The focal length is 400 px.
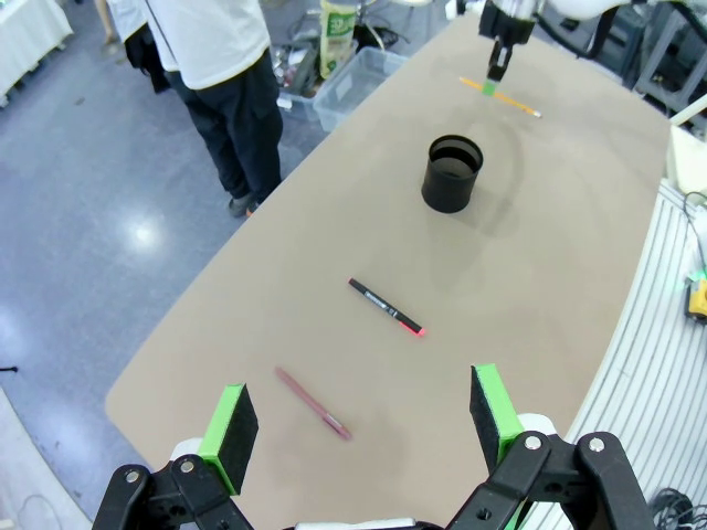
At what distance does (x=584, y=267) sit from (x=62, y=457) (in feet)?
6.869

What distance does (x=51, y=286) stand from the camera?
167.3cm

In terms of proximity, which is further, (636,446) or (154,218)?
(154,218)

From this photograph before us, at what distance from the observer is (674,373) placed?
2.090 ft

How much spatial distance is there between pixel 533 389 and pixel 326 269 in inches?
14.08

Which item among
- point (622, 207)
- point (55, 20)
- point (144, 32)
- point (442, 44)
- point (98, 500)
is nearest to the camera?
point (622, 207)

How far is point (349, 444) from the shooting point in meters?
0.512

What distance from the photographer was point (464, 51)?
795 millimetres

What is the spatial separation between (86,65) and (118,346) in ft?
8.042

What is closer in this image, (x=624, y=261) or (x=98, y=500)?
(x=624, y=261)

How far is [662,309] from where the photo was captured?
69.1cm

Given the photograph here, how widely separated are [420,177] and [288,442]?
0.472 metres

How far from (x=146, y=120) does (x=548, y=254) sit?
2317 mm

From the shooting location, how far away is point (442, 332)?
565 mm

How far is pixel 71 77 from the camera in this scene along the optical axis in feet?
7.716

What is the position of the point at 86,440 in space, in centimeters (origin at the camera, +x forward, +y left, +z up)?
(138.4, 121.1, -74.7)

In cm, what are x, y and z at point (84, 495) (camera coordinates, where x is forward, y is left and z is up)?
(128.0, 121.9, -99.3)

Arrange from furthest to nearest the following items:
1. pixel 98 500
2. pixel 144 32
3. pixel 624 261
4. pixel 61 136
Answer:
pixel 61 136 > pixel 144 32 > pixel 98 500 > pixel 624 261

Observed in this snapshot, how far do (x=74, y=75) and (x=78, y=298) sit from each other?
6.789 feet

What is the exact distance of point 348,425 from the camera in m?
0.522

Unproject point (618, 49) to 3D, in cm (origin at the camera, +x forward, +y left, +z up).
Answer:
(199.3, -176.6, 151.8)

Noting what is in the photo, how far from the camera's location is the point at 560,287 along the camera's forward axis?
0.581 metres

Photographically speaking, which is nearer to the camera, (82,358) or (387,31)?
(82,358)
